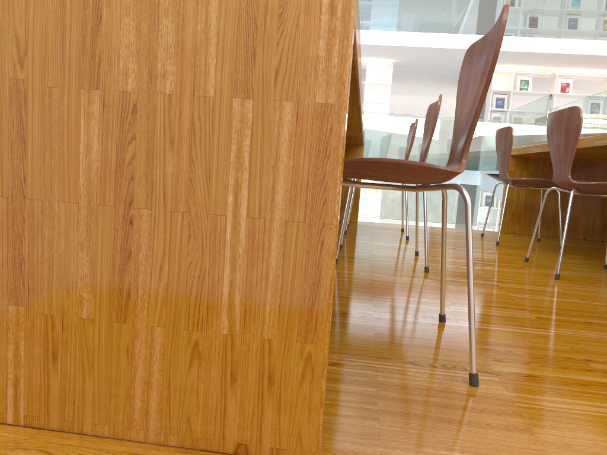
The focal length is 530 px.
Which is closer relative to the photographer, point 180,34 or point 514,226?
point 180,34

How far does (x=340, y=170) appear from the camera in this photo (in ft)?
2.05

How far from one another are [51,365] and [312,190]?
16.5 inches

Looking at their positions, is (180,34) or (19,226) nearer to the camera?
(180,34)

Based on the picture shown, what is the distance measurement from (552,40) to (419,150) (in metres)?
5.51

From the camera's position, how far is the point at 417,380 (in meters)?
0.97

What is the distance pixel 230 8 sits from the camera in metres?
0.62

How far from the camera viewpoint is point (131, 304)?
0.68m

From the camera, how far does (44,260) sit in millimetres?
683

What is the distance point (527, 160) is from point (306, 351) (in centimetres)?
352

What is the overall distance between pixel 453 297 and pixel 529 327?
0.31 metres

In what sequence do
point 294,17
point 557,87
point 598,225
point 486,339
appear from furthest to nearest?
point 557,87
point 598,225
point 486,339
point 294,17

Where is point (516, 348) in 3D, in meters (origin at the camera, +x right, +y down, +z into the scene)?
(0.49, 0.28, 1.21)

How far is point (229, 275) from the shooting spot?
656 millimetres

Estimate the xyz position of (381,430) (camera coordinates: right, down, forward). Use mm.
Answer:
(115, 300, 776)

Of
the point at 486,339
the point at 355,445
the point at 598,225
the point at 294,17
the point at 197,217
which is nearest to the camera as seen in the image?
the point at 294,17

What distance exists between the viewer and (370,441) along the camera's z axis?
74cm

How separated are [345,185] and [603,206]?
331 centimetres

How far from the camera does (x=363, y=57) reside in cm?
924

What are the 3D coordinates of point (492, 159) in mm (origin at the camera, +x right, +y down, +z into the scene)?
(1372, -496, 3808)

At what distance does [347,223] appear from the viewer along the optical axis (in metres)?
3.06

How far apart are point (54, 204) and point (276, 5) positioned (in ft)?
1.22
